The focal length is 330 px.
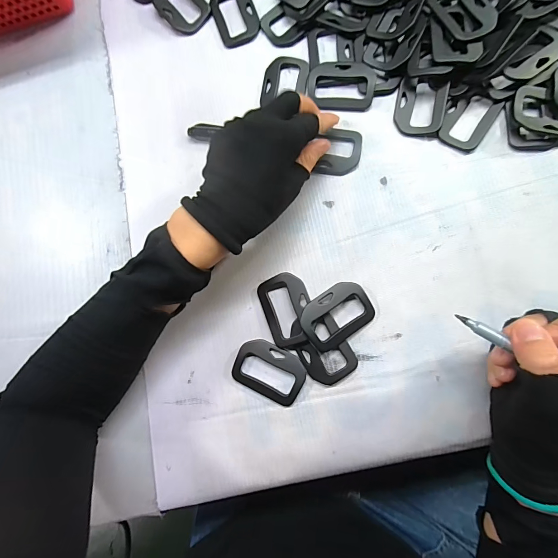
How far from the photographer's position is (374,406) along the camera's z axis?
272 millimetres

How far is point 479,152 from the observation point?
279 mm

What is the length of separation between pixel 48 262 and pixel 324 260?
267 mm

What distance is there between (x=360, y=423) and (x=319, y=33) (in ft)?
1.183

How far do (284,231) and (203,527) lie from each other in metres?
0.359

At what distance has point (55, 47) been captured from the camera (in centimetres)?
35.1

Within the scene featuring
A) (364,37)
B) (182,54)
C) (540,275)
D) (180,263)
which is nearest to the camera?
(180,263)

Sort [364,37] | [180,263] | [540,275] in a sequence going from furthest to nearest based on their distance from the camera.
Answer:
[364,37] > [540,275] > [180,263]

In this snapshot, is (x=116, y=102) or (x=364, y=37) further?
(x=116, y=102)

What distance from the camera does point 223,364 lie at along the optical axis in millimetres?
291

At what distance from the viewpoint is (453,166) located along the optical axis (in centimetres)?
28.1

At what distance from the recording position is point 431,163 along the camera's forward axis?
28.4cm

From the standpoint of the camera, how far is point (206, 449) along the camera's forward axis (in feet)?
0.945

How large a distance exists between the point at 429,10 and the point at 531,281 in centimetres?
25.1

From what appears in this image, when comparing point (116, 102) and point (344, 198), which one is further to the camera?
point (116, 102)

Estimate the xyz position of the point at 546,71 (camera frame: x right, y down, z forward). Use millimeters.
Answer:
(228, -177, 268)

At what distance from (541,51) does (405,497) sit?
476 millimetres

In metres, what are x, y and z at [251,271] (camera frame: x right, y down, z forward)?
(-0.025, -0.007, 0.298)

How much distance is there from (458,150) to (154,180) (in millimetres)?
282

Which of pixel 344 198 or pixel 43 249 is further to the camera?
pixel 43 249

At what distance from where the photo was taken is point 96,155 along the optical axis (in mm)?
331

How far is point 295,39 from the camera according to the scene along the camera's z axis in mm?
315

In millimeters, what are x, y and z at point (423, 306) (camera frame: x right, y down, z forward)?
(123, 23, 274)
